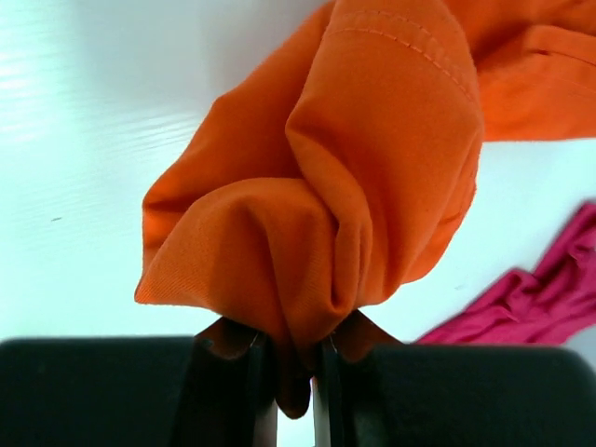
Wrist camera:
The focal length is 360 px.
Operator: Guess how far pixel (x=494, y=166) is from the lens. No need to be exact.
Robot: Roughly 31 centimetres.
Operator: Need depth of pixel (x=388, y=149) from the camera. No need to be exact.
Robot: Maybe 10 centimetres.
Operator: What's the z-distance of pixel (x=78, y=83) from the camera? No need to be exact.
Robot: The camera is 17 centimetres from pixel (x=78, y=83).
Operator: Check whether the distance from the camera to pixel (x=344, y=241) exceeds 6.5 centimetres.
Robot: yep
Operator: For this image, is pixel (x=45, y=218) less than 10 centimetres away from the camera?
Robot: nope
